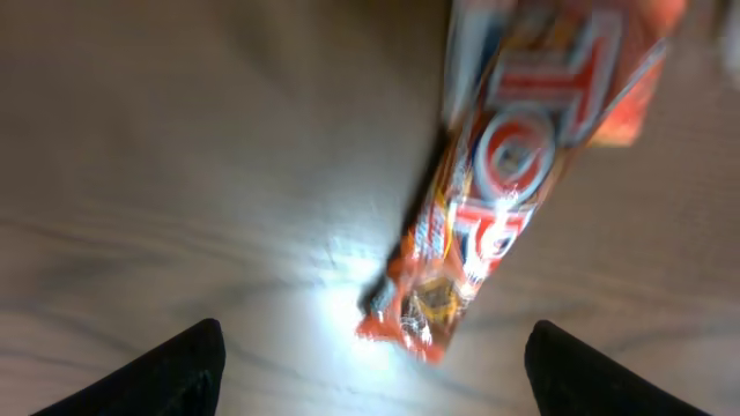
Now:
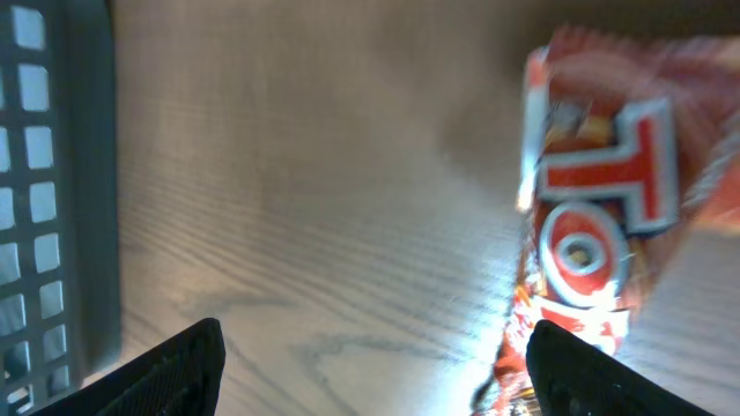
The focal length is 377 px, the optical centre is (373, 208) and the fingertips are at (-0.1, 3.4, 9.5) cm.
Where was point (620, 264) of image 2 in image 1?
[544, 162]
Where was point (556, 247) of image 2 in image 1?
[493, 149]
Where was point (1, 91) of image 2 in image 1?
out of view
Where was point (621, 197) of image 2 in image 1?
[562, 102]
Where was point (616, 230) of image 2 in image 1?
[550, 132]
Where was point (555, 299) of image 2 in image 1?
[477, 198]
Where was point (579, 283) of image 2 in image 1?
[504, 182]
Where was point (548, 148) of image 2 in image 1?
[505, 55]
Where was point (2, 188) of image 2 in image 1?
out of view
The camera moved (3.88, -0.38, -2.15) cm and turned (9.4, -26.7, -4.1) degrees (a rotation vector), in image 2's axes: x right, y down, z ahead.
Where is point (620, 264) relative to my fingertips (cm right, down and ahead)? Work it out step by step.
In image 1: (544, 162)
Lens distortion: small
Without the rotation = (544, 162) rotated by (-9.4, 26.7, 4.1) degrees = (840, 245)
Parallax in x = 840 − 620 = 220 px
Pixels from centre = 840 − 373 = 467 px
Depth = (focal length × move right − pixels from centre × move ahead) ÷ parallax = (377 × 3.88 − 467 × (-2.15)) ÷ 220 = (1462.76 − (-1004.05)) ÷ 220 = 2466.81 ÷ 220 = 11.2 cm
Right of the camera = (x − centre x) × depth ÷ focal length = (620 − 373) × 11.2 ÷ 377 = 7.3 cm
Down from the camera = (y − centre y) × depth ÷ focal length = (264 − 208) × 11.2 ÷ 377 = 1.7 cm
From the fingertips = (right, down, depth) − fingertips = (7.3, 1.7, 11.2) − (-0.1, 3.4, 9.5) = (7.4, -1.7, 1.7) cm
Would the fingertips close on that exact spot? no
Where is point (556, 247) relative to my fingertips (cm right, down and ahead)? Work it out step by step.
In image 1: (493, 149)
Lens distortion: small
Without the rotation = (493, 149) rotated by (-9.4, 26.7, 4.1) degrees = (742, 223)
Parallax in x = 742 − 556 = 186 px
Pixels from centre = 742 − 373 = 369 px
Depth = (focal length × move right − pixels from centre × move ahead) ÷ parallax = (377 × 3.88 − 369 × (-2.15)) ÷ 186 = (1462.76 − (-793.35)) ÷ 186 = 2256.11 ÷ 186 = 12.1 cm
Right of the camera = (x − centre x) × depth ÷ focal length = (556 − 373) × 12.1 ÷ 377 = 5.9 cm
Down from the camera = (y − centre y) × depth ÷ focal length = (247 − 208) × 12.1 ÷ 377 = 1.3 cm
From the fingertips = (right, down, depth) − fingertips = (5.9, 1.3, 12.1) − (-0.1, 3.4, 9.5) = (6.0, -2.1, 2.6) cm
Would the fingertips close on that exact spot? no
